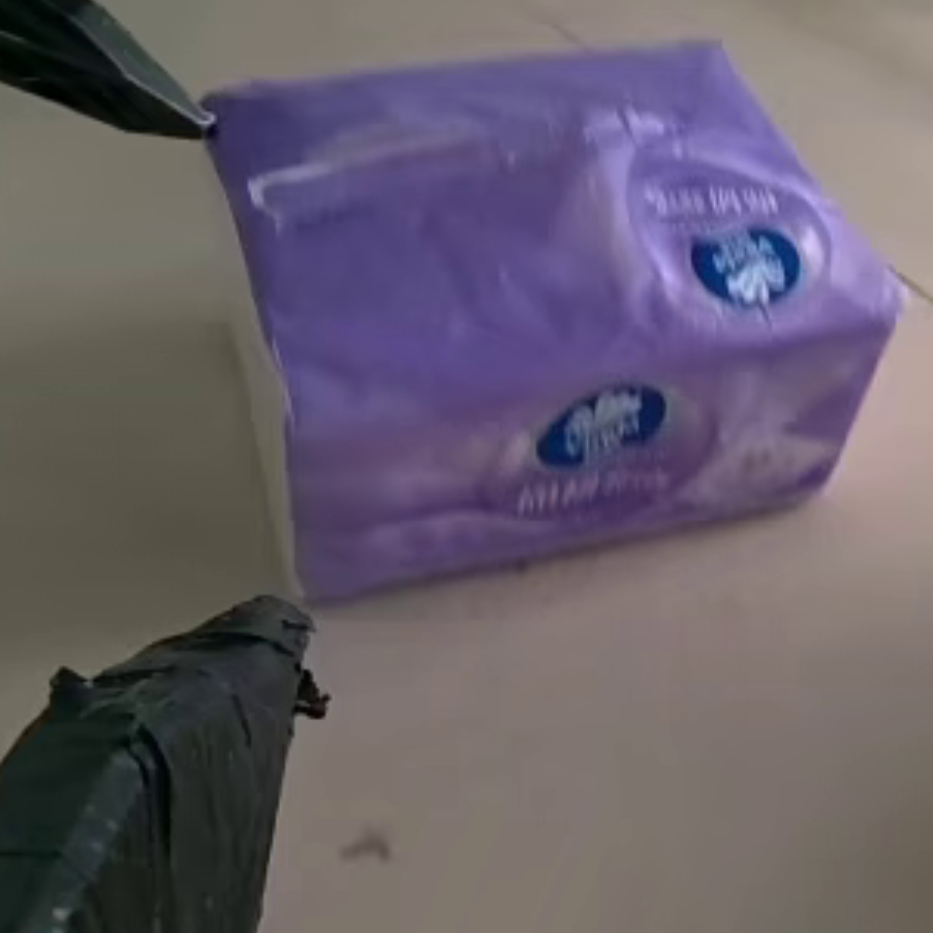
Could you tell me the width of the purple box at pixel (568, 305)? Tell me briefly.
12.2 centimetres or so.

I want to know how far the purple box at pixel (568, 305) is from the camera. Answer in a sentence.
The camera is 22.5 centimetres from the purple box at pixel (568, 305).

